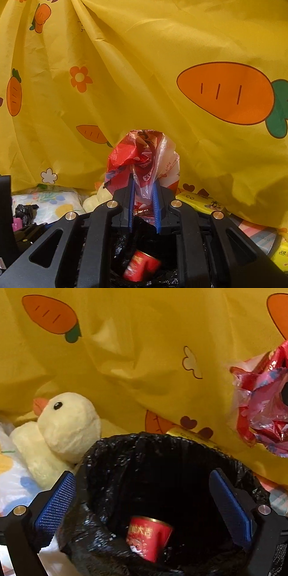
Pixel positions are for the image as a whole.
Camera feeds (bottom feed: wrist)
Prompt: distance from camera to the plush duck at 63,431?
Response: 298 mm

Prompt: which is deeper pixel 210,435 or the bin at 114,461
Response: Pixel 210,435

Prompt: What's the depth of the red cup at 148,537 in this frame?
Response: 230 mm

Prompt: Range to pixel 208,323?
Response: 210 mm

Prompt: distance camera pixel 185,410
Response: 373 mm

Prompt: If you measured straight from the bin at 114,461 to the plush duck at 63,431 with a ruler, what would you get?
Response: 115 mm

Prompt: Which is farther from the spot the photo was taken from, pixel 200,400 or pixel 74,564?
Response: Pixel 200,400

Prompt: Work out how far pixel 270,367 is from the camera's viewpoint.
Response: 83 mm

